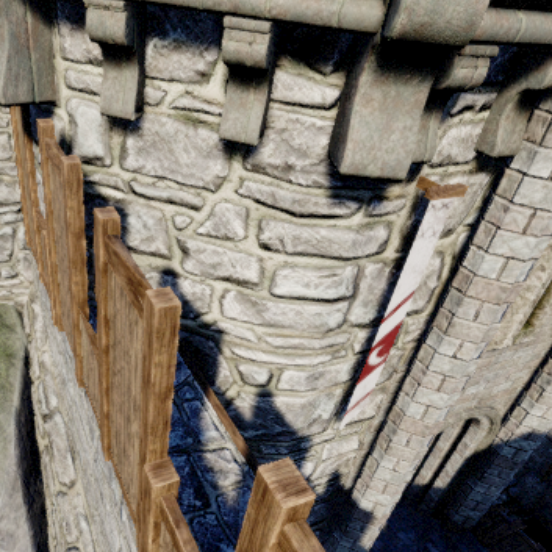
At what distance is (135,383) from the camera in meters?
2.86

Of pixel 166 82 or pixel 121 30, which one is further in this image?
pixel 166 82

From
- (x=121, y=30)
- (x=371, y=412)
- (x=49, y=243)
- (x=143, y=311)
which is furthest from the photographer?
(x=371, y=412)

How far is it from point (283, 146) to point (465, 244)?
2.39 meters

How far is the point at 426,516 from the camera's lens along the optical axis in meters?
9.88

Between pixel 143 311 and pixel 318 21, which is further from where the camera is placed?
pixel 318 21

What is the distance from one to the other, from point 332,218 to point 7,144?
178 inches

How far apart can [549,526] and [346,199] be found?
17.9 metres

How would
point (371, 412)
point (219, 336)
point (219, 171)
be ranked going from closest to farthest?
1. point (219, 171)
2. point (219, 336)
3. point (371, 412)

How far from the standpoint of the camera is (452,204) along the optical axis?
469cm

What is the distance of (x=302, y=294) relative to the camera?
16.0 ft

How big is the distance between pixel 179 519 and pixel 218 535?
1002mm

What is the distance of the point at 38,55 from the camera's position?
13.8 ft

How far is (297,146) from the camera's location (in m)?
4.21

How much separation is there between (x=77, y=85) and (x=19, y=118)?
1.75m

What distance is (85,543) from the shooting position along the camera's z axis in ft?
19.2

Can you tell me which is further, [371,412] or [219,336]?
[371,412]

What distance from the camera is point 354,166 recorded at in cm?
382

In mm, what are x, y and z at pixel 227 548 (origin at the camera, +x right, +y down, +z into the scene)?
(-346, 1939, 3336)

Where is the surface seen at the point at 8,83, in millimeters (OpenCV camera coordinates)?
(-2244, -1592, 4081)

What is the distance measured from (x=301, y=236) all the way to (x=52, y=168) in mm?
2237

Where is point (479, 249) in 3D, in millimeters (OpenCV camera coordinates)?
(1870, -203, 5269)

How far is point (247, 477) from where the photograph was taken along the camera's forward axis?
3900mm
